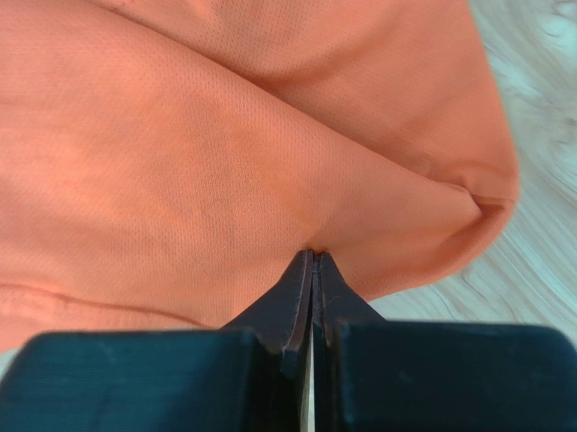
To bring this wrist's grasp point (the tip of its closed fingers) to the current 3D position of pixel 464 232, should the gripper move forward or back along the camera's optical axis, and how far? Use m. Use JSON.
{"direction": "forward", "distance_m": 0.022}

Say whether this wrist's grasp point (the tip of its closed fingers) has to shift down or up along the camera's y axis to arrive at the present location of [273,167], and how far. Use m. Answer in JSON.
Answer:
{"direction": "up", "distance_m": 0.036}

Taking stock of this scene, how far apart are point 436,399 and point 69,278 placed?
17.8 cm

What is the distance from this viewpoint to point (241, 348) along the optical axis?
35 millimetres

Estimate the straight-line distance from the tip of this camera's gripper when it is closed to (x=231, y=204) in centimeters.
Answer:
4.1

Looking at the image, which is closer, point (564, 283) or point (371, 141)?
point (371, 141)

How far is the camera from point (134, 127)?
15.3cm

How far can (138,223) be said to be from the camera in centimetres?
16.5

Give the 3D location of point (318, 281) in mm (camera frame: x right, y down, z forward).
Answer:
(9, 18, 109)

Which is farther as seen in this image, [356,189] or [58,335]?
[356,189]

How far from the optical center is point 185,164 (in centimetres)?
15.9

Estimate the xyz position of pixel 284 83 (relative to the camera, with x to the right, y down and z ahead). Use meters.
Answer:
(-0.001, -0.053, 0.155)

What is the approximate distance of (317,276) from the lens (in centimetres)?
11.3

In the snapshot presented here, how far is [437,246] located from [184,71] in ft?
0.423

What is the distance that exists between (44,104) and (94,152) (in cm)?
2.3

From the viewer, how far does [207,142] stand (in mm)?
155

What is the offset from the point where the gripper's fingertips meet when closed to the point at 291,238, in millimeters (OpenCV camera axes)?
(-7, -7, 15)

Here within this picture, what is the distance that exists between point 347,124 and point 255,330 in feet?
0.356

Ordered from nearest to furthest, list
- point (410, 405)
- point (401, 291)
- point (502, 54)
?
point (410, 405) → point (502, 54) → point (401, 291)

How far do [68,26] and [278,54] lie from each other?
0.075 m

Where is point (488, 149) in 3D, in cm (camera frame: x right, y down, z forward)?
(8.6, -2.8, 16.0)

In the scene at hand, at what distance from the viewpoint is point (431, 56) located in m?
0.151

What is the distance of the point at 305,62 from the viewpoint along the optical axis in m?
0.152

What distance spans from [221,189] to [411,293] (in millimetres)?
102

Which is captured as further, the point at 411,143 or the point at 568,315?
the point at 568,315

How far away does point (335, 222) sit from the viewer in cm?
15.9

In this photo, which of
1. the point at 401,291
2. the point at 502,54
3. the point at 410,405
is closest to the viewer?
the point at 410,405
